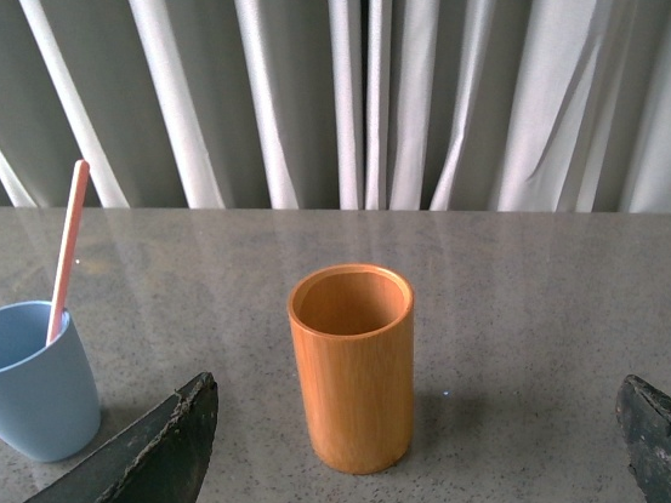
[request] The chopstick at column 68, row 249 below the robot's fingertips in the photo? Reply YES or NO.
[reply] NO.
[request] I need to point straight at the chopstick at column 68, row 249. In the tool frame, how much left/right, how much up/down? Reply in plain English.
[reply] To line the gripper up with the chopstick at column 68, row 249 in its own frame, it should move 220 millimeters to the left and 77 millimeters down.
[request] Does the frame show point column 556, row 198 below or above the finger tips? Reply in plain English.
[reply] Point column 556, row 198 appears above the finger tips in the frame.
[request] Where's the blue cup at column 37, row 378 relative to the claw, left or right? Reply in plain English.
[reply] In the photo, the blue cup at column 37, row 378 is found to the left of the gripper.
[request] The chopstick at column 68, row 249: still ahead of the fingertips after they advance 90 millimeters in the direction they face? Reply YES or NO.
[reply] YES
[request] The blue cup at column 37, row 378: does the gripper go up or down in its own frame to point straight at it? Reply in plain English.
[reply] To aim directly at the blue cup at column 37, row 378, the end effector must shift, in its own frame, down.
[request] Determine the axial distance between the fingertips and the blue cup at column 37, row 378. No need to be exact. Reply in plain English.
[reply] The forward offset of the blue cup at column 37, row 378 from the gripper's fingertips along the tool axis is 158 millimeters.
